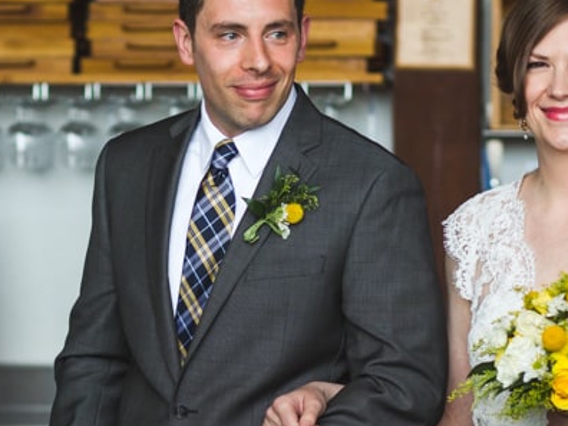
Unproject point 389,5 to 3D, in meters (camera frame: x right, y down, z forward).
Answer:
(0.34, -0.68, 4.71)

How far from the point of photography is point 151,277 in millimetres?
2307

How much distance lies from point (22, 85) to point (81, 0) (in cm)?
41

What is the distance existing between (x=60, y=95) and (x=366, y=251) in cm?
284

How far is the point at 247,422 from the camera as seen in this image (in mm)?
2188

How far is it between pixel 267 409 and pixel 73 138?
102 inches

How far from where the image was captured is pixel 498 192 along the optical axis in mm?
2694

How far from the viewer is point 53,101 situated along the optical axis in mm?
5051

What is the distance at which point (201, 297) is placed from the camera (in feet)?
7.42

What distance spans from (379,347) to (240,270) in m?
0.25

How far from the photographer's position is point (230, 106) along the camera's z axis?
91.6 inches

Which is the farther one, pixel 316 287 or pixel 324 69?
pixel 324 69

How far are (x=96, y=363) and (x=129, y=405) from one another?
0.13 meters

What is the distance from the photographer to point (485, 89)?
477 cm

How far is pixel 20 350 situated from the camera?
514 cm

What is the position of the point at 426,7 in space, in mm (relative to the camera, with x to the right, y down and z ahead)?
(461, -662, 4657)

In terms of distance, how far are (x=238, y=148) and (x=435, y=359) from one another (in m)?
0.47

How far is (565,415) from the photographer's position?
213 cm

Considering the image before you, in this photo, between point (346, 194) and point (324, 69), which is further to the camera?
point (324, 69)

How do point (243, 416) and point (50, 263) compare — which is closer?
point (243, 416)

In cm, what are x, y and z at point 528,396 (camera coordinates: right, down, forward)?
(36, 27, 210)
